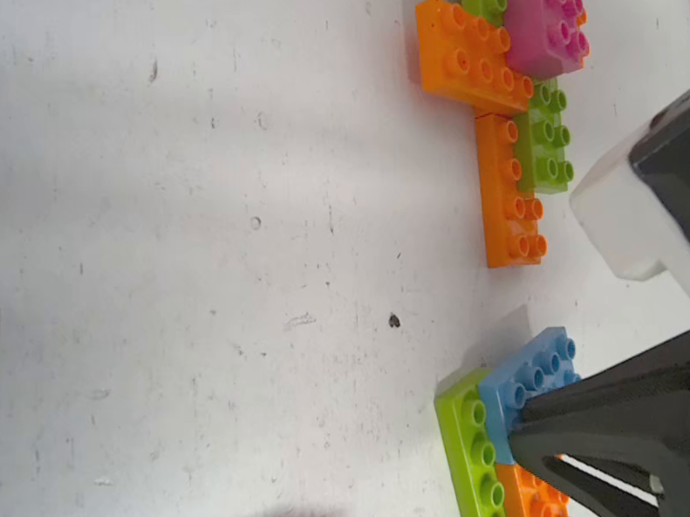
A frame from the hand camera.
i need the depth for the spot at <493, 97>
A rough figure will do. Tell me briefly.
Maybe 239 mm.
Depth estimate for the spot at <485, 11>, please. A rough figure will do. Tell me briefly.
Depth: 241 mm.
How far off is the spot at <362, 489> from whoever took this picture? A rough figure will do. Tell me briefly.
Maybe 197 mm.
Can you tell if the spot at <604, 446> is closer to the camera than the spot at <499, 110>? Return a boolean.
True
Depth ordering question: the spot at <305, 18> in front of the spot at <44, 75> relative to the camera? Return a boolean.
False
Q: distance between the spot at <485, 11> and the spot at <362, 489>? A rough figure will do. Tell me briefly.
Roughly 183 mm in a straight line.
